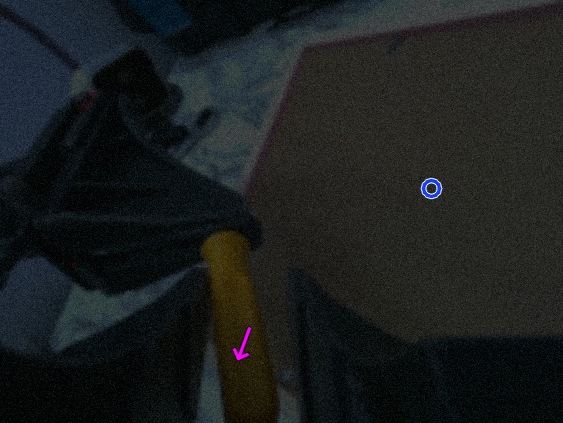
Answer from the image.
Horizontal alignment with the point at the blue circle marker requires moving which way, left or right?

My answer: right.

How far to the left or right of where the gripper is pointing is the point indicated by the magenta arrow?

I'd say 0.2 centimeters left.

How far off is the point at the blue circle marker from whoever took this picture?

Around 25.7 centimeters.

